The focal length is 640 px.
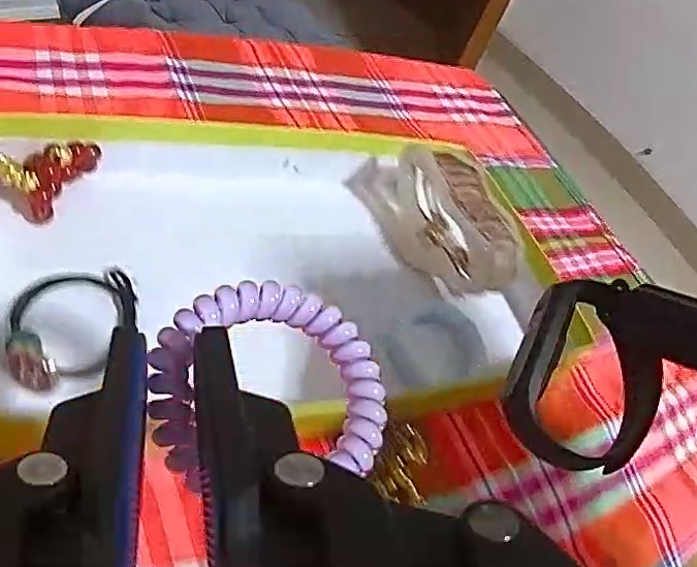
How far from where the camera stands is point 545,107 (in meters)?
2.004

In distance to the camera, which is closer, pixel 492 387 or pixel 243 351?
pixel 243 351

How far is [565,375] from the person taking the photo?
343mm

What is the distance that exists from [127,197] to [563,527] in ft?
0.854

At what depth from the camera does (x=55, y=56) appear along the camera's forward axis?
0.332 m

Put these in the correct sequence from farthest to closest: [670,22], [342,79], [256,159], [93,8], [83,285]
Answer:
1. [670,22]
2. [93,8]
3. [342,79]
4. [256,159]
5. [83,285]

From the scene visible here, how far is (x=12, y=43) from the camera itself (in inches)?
12.64

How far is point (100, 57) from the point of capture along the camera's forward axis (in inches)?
13.71

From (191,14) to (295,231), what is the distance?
667 millimetres

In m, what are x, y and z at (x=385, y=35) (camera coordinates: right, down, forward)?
(0.139, -0.748, 1.857)

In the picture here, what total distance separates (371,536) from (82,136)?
249 millimetres

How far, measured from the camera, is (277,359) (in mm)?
264

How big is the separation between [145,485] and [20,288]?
94mm

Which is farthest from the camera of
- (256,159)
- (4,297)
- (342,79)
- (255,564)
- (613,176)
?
(613,176)

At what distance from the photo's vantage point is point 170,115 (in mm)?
342

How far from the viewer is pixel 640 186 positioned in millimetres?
1813

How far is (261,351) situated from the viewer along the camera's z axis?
264 mm

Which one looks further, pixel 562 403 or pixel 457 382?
pixel 562 403

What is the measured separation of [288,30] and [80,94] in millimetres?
659

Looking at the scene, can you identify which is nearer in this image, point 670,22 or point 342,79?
point 342,79

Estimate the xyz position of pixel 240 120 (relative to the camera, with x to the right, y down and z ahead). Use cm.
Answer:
(-6.4, -9.7, 36.6)

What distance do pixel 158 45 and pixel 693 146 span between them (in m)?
1.748

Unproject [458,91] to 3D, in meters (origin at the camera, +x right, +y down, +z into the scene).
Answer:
(0.098, -0.156, 0.515)
